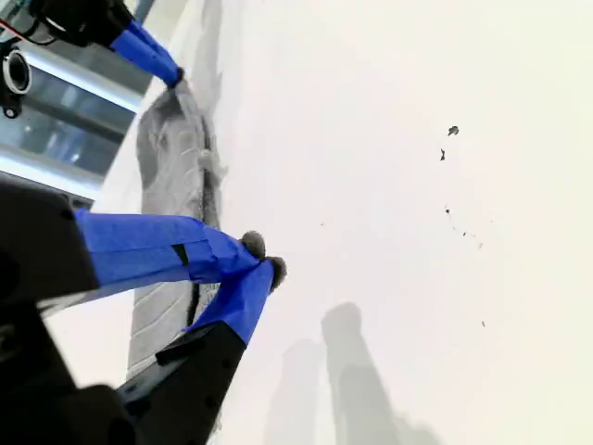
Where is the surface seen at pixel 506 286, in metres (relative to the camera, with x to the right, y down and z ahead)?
(0.055, 0.017, 0.111)

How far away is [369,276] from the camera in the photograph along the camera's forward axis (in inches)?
5.92

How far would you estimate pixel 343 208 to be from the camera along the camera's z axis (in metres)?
0.173

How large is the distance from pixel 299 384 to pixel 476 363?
2.88 inches

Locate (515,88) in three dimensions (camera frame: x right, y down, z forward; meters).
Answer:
(0.065, -0.040, 0.127)

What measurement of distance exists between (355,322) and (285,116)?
134mm

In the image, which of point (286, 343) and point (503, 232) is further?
point (286, 343)

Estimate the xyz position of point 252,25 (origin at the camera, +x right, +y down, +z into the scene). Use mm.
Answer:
(-37, -155, 332)

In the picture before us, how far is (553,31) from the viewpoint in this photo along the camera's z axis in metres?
0.122

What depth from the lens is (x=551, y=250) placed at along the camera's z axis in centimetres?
10.5

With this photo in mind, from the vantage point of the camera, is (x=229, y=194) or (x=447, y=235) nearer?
(x=447, y=235)

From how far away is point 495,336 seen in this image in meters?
0.110

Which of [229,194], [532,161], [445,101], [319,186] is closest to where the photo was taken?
[532,161]

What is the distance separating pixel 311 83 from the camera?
0.745ft

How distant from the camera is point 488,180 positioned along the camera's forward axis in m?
0.124

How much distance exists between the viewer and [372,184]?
6.45 inches

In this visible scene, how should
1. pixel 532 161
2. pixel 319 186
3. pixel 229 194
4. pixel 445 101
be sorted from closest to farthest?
pixel 532 161, pixel 445 101, pixel 319 186, pixel 229 194

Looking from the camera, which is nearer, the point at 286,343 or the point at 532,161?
the point at 532,161

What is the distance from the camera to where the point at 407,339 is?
0.130 m

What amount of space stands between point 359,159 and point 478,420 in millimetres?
104

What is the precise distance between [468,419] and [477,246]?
0.046m

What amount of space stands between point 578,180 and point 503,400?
0.189ft

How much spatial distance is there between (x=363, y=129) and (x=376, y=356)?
0.306 feet
